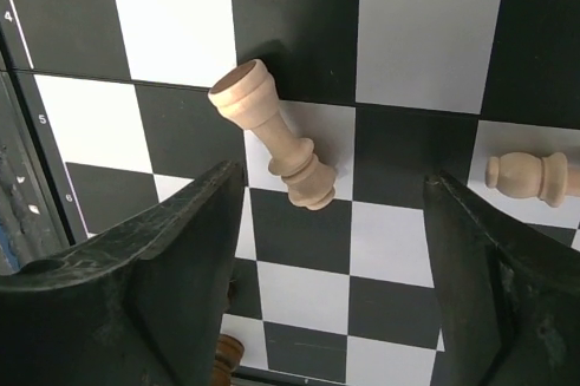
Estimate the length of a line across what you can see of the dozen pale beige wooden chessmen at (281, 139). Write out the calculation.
Physical size ≈ 5.0 cm
Edge pixels: (229, 72), (330, 201)
Apparent size = √((330 - 229)² + (201 - 72)²) = 164 px
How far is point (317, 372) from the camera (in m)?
0.224
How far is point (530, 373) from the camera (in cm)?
6.4
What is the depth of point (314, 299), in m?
0.198
